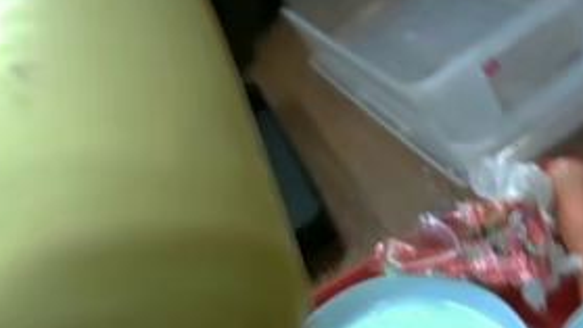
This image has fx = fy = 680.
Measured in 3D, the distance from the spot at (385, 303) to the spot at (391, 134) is 0.194 meters.
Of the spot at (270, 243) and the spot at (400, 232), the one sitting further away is the spot at (400, 232).
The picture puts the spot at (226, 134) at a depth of 0.095 meters.
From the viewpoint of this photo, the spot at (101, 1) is 0.096 meters away.
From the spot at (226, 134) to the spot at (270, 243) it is 0.016 meters.
